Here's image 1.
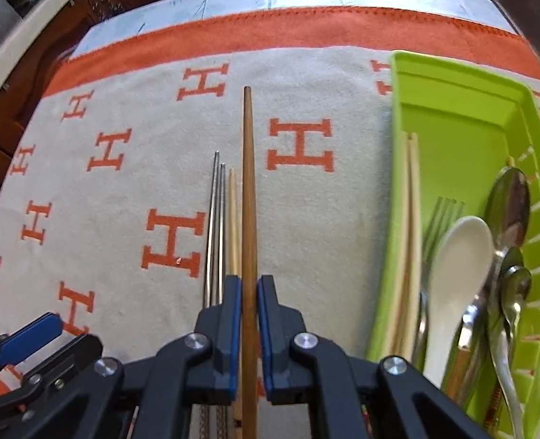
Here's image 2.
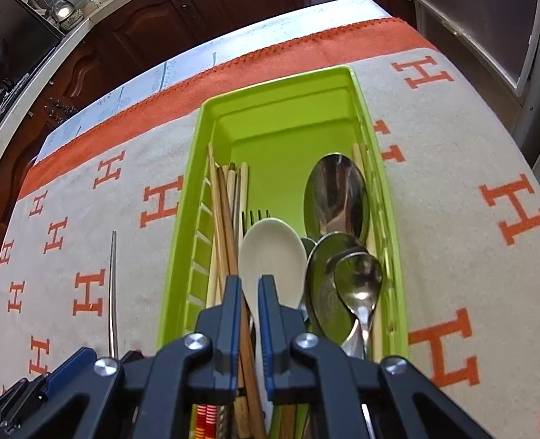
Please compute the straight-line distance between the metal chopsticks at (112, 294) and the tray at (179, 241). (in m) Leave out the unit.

0.111

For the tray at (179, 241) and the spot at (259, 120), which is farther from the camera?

spot at (259, 120)

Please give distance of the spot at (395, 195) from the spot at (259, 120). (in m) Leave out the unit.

0.120

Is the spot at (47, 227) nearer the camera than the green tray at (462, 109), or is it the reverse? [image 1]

green tray at (462, 109)

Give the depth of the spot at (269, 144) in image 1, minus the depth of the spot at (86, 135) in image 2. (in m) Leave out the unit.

-0.167

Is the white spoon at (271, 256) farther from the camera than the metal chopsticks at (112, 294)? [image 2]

No.

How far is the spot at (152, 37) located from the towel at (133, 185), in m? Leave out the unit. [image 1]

0.214

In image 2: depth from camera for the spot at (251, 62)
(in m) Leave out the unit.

0.302

